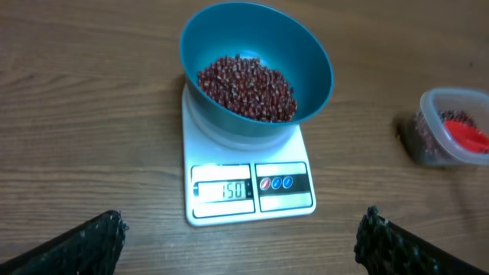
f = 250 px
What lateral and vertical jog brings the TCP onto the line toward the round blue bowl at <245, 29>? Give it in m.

0.000 m right; 0.058 m up.

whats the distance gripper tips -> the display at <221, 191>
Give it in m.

About 0.180 m.

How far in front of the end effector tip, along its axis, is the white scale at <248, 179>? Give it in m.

About 0.164 m.

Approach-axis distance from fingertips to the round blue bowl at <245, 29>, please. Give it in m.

About 0.275 m.

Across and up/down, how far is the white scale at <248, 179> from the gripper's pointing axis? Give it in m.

0.004 m right; 0.095 m down.

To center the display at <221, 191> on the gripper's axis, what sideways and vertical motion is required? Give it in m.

0.025 m left; 0.100 m down.

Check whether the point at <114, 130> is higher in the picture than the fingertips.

Yes.

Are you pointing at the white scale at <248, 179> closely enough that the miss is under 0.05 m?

No.

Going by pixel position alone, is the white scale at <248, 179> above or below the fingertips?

Above.

